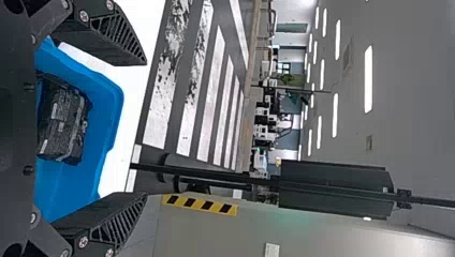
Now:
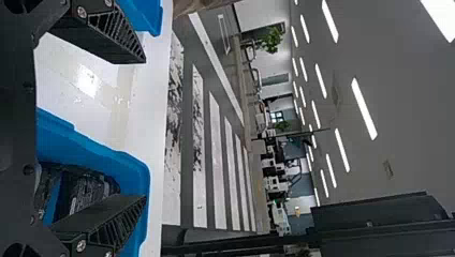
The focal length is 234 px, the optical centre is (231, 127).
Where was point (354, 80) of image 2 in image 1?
[370, 48]
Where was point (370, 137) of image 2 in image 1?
[364, 110]
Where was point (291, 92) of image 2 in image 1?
[305, 45]
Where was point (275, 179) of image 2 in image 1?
[264, 128]
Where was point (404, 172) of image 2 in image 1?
[381, 149]
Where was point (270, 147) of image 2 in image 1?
[268, 97]
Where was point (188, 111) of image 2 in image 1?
[191, 42]
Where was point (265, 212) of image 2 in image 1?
[247, 156]
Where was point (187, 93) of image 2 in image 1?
[193, 22]
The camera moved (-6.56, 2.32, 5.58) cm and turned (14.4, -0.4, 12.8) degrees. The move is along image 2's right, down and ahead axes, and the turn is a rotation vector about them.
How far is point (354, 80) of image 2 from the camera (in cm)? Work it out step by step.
In image 1: (370, 48)
Lens distortion: small
Without the rotation = (370, 48) rotated by (-14.4, 0.4, -12.8) degrees = (350, 82)
Shift in x = 350 - 354 = -4 px, too small to triangulate
Depth ~ 464.8 cm
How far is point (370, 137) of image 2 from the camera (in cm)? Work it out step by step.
In image 1: (364, 110)
Lens distortion: small
Without the rotation = (364, 110) rotated by (-14.4, 0.4, -12.8) degrees = (365, 139)
Shift in x = 365 - 370 = -5 px, too small to triangulate
Depth ~ 442.7 cm
